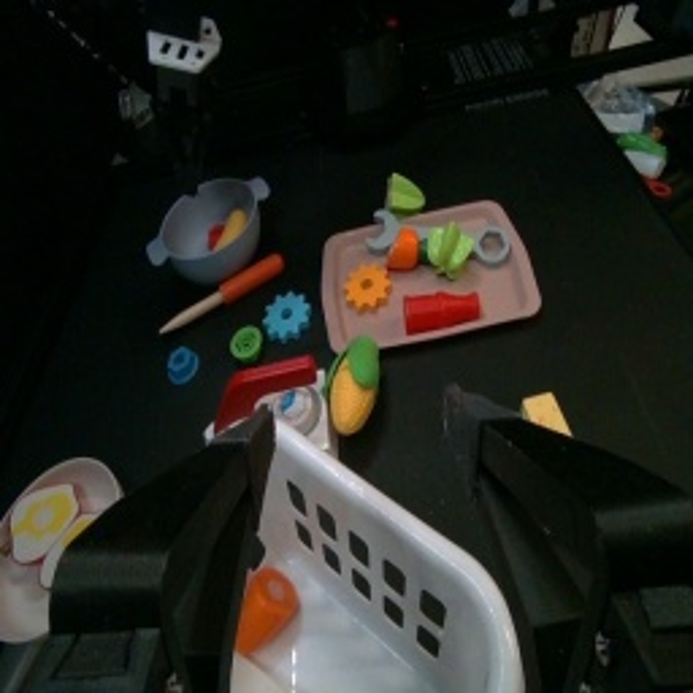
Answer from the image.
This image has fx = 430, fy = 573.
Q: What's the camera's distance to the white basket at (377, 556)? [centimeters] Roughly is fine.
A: 25
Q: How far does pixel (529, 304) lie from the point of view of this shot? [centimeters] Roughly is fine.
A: 45
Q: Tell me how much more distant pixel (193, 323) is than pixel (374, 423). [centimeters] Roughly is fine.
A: 11
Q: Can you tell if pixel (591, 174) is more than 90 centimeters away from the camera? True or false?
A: False
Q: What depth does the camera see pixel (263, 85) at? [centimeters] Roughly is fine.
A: 75
